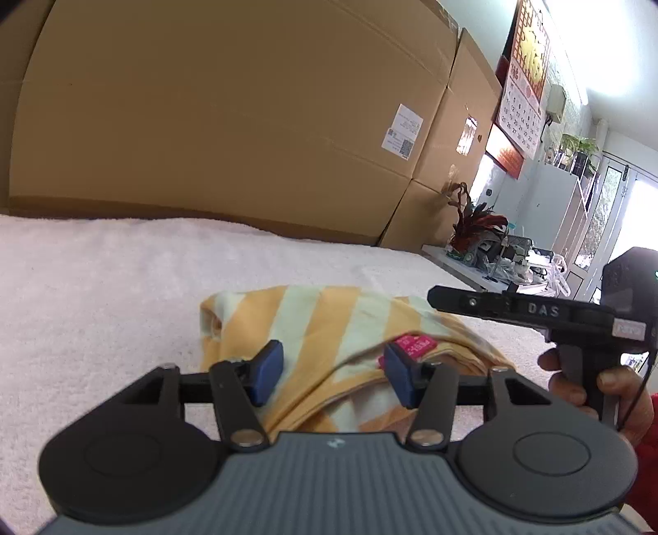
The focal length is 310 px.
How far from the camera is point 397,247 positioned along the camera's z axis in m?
0.694

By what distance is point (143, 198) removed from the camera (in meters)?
0.324

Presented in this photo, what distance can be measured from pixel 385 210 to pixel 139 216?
44.1cm

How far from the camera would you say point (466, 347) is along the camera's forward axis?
0.600ft

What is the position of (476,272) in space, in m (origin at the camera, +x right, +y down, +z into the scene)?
(0.330, -0.004, 0.687)

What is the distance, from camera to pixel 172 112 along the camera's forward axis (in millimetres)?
288

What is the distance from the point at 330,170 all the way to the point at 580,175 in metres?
1.388

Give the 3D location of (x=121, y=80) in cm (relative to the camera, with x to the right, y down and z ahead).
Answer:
(-24.4, -21.7, 22.5)

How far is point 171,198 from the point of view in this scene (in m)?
0.349

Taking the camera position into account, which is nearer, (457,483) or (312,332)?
(457,483)

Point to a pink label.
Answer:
(415, 343)

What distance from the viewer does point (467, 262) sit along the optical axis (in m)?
0.722

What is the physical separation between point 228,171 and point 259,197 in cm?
6.6

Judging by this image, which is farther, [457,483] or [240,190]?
[240,190]

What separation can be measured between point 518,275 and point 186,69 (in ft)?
2.657

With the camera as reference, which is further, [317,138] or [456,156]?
[456,156]

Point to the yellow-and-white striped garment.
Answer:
(329, 324)

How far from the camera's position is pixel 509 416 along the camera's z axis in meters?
0.063

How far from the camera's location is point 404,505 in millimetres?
42
